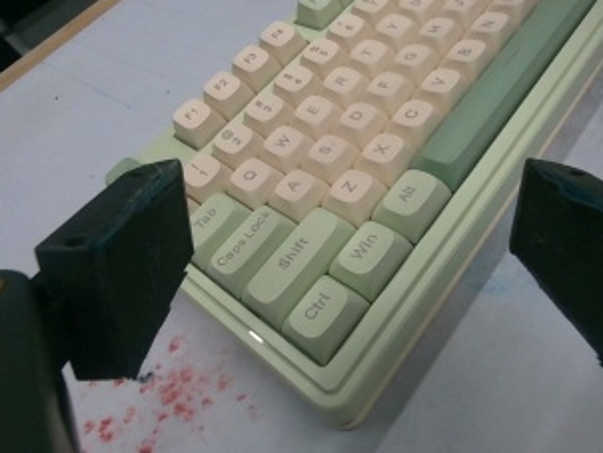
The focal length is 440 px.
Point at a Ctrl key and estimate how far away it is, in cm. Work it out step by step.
Position in the image: (328, 312)
Endpoints: (301, 348), (346, 287)
Apparent span = √((346 - 301)² + (348 - 287)²) = 76 px
True span ≈ 2.2 cm
Depth = focal length · true span / apparent span = 440 · 2.2 / 76 = 12.7 cm
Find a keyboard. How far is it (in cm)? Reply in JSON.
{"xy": [354, 138], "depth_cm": 16.3}
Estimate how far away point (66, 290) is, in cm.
7.0
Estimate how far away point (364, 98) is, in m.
0.17
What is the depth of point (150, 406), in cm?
15.5
